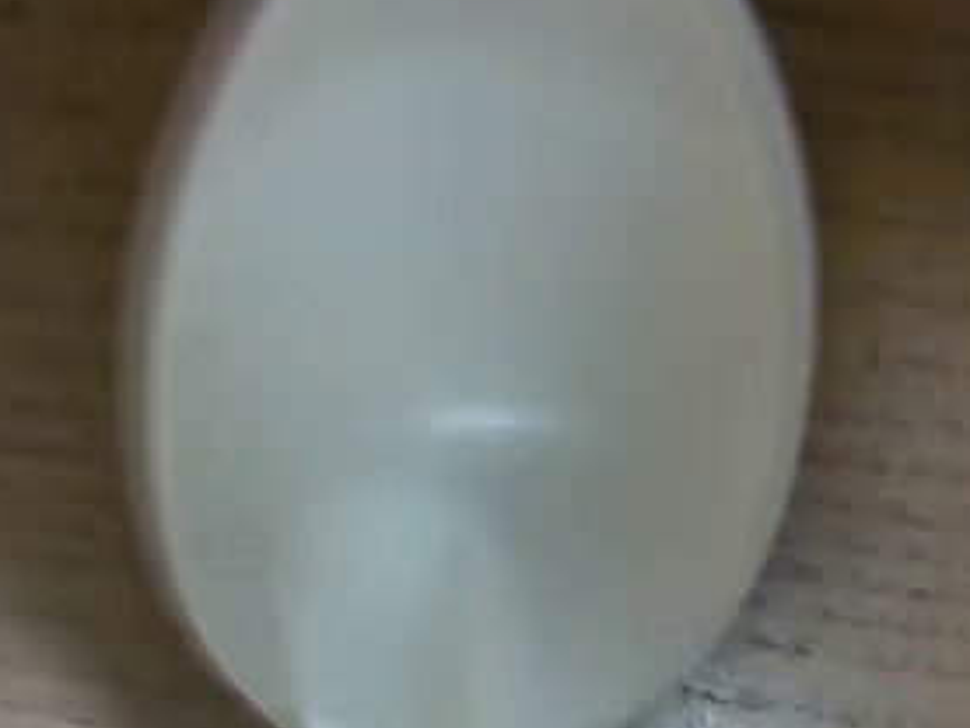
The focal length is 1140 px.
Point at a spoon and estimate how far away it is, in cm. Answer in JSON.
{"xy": [474, 292], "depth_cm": 6.9}
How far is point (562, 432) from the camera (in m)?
0.07
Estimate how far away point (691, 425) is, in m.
0.07
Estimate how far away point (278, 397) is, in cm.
7.3
